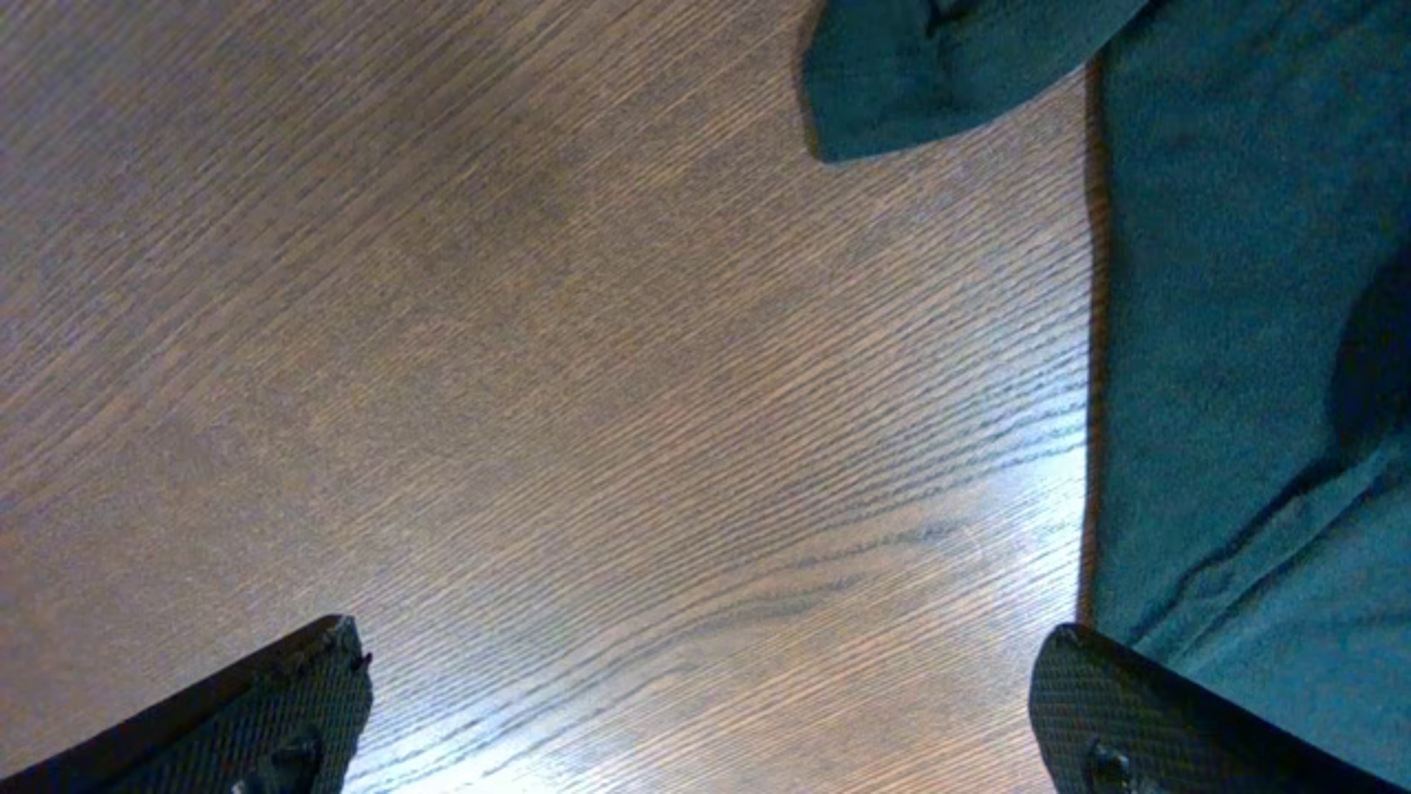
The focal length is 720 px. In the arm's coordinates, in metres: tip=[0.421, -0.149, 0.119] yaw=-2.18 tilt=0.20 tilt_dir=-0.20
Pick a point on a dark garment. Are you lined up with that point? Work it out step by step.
Dark garment: at (1251, 583)
Where the gripper would land: (734, 410)
Offset right in the picture ≈ 0.158 m
Offset up in the picture ≈ -0.050 m
Picture right, in the arm's axes = (cos(yaw), sin(yaw)) = (cos(-2.18), sin(-2.18)) = (-0.572, -0.820)
Picture up, in the arm's axes = (-sin(yaw), cos(yaw)) = (0.820, -0.572)
Move = offset right × picture right + offset up × picture up = 0.158 × (-0.572, -0.820) + (-0.050) × (0.820, -0.572) = (-0.131, -0.101) m
New position = tip + move = (0.421, -0.149) + (-0.131, -0.101) = (0.290, -0.250) m
Length of the move = √((-0.131)² + (-0.101)²) = 0.165 m
Lined up (within 0.02 m)? 0.165 ≥ 0.02, so no
